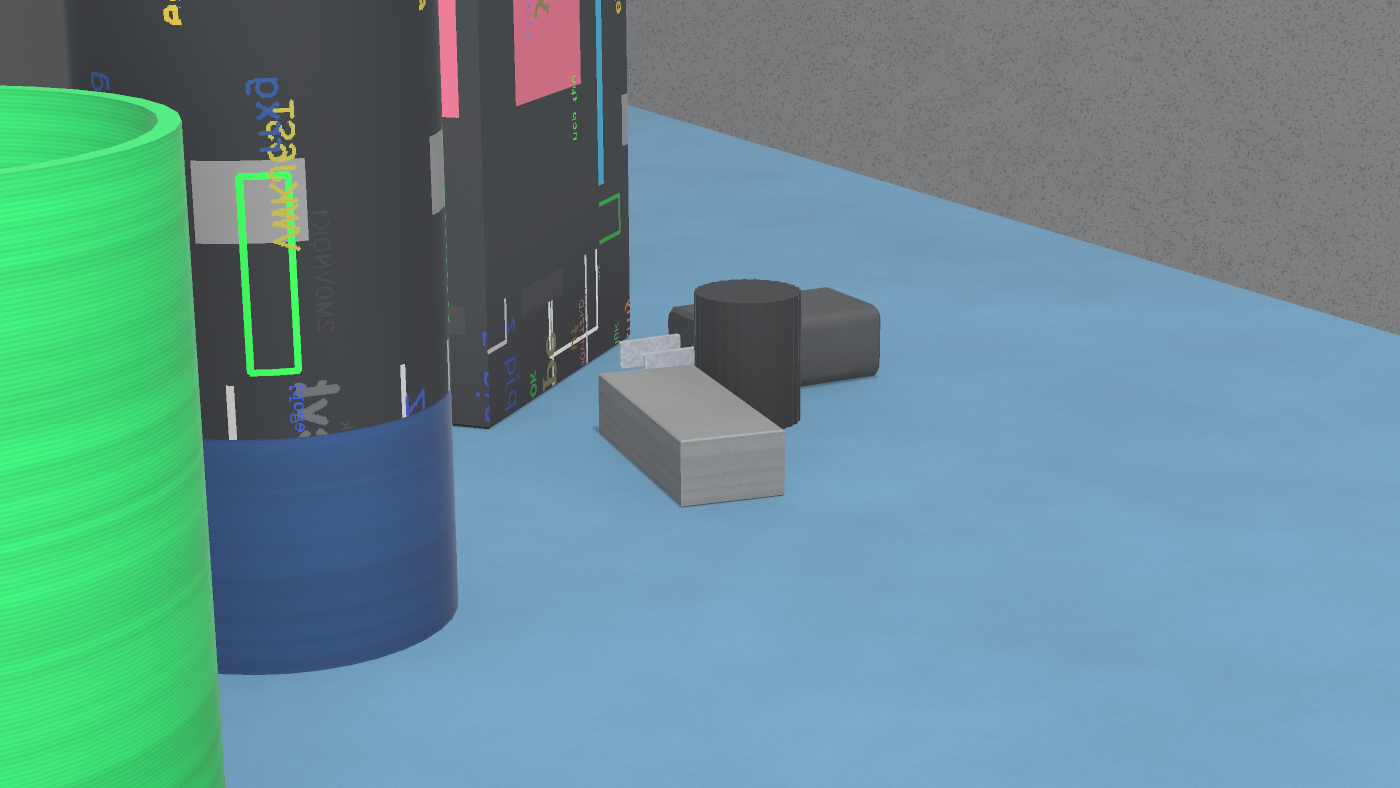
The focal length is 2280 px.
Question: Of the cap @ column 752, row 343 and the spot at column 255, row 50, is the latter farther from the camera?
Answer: no

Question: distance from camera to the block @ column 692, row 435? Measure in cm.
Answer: 45.2 cm

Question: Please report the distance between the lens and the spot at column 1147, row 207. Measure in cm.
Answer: 289.1 cm

